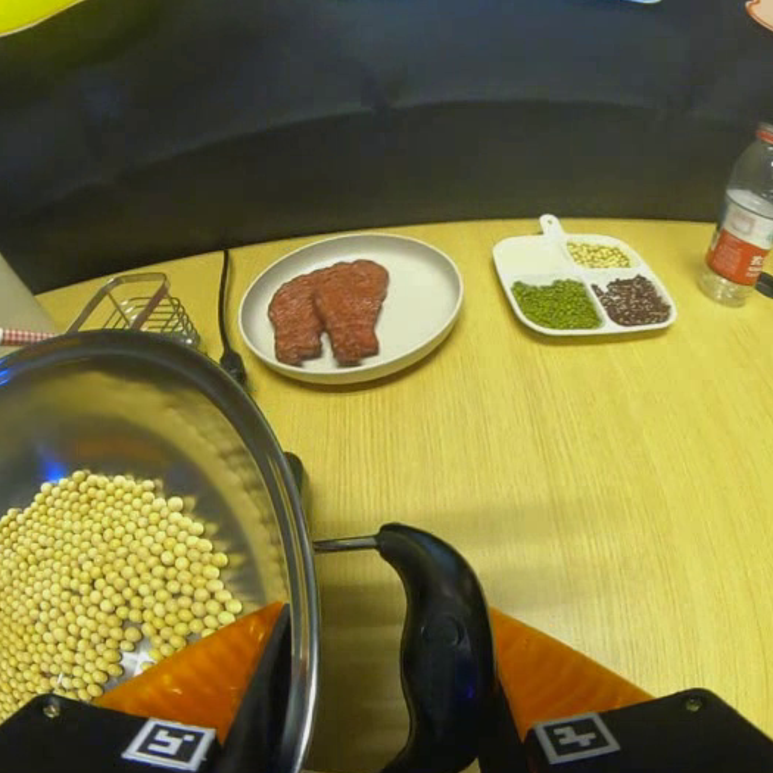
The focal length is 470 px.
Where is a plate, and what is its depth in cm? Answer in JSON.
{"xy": [423, 302], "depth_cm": 42.6}
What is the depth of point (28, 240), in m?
0.477
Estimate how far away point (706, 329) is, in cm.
35.8
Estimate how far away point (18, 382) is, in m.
0.194
